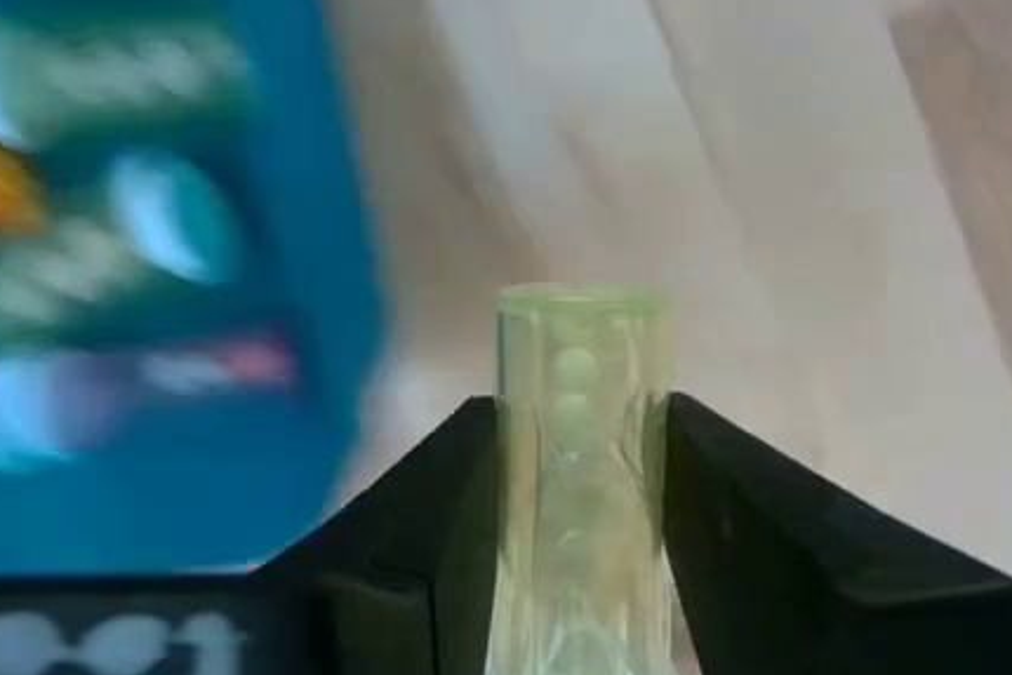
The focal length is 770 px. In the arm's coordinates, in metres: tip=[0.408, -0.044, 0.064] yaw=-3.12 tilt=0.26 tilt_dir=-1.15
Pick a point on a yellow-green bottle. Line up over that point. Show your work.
Yellow-green bottle: at (582, 483)
Spot straight below the gripper: (587, 432)
Error right in the image ≈ -0.001 m
Error up in the image ≈ -0.005 m
Image right, in the arm's axes = (cos(yaw), sin(yaw)) = (cos(-3.12), sin(-3.12)) = (-1.000, -0.022)
Image up, in the arm's axes = (-sin(yaw), cos(yaw)) = (0.022, -1.000)
Move = error right × image right + error up × image up = -0.001 × (-1.000, -0.022) + (-0.005) × (0.022, -1.000) = (0.001, 0.005) m
Target = tip + move = (0.408, -0.044) + (0.001, 0.005) = (0.409, -0.039) m
Length of the move = √(0.001² + 0.005²) = 0.005 m
Lined up to begin with (within 0.02 m)? 0.005 < 0.02, so yes
